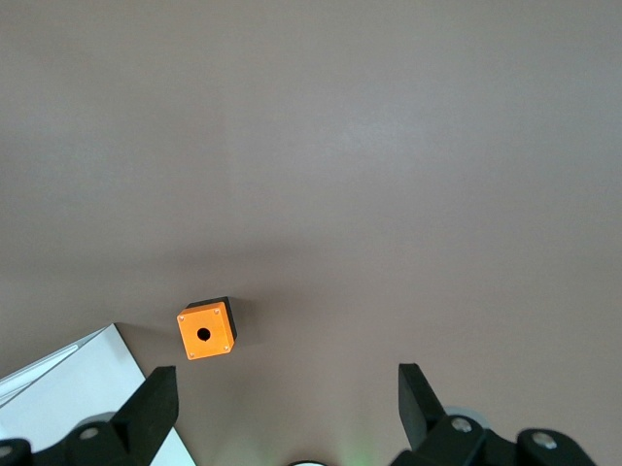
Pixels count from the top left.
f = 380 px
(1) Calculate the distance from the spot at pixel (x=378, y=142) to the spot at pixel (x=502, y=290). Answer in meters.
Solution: 0.344 meters
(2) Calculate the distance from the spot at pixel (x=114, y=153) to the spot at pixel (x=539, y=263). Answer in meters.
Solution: 0.758 meters
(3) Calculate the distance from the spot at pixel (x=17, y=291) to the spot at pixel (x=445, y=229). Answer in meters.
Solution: 0.762 meters
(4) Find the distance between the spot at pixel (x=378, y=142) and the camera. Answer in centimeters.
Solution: 62.6 centimeters
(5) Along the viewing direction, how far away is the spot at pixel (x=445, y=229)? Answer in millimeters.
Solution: 648 millimeters
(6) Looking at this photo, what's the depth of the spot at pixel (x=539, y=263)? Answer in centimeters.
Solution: 65.8 centimeters
